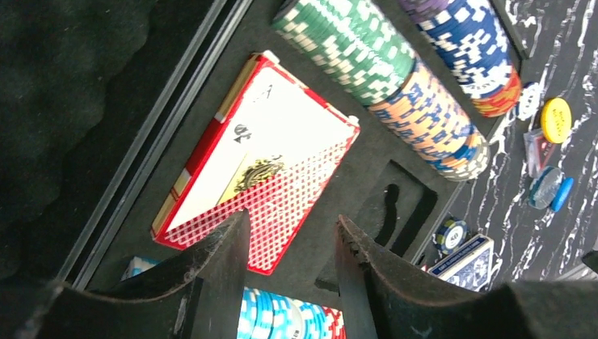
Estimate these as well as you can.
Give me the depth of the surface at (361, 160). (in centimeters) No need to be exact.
The camera is 20 cm from the surface at (361, 160).
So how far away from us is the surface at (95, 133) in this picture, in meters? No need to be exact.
0.13 m.
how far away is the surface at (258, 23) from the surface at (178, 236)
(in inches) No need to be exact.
4 in
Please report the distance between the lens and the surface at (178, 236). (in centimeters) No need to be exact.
The camera is 15 cm from the surface at (178, 236).
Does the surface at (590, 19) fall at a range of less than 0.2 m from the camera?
no
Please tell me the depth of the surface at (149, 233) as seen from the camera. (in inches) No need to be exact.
Roughly 6 in from the viewpoint.
